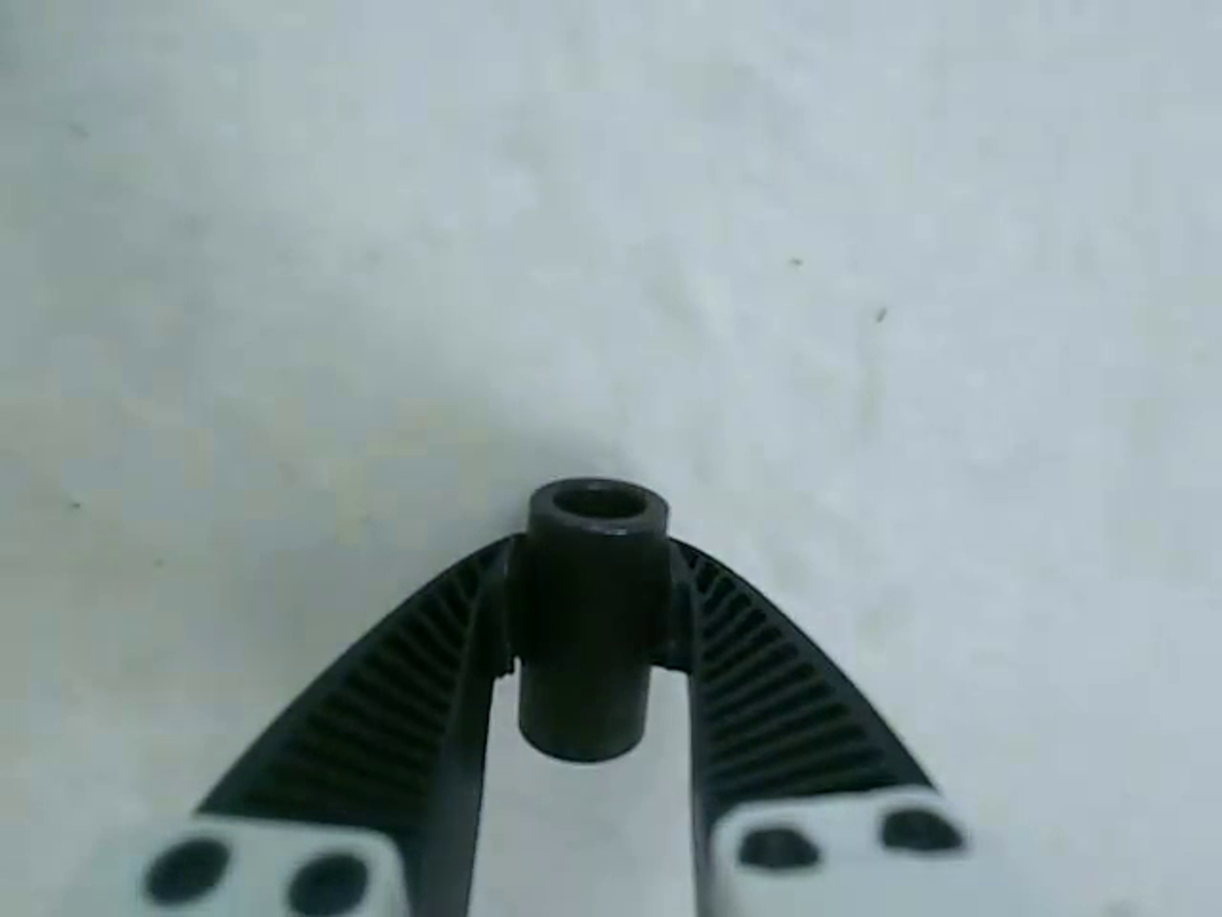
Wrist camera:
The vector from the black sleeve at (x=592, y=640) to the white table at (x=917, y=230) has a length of 73 mm.
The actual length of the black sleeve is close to 41 mm.
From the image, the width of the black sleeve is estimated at 24 mm.
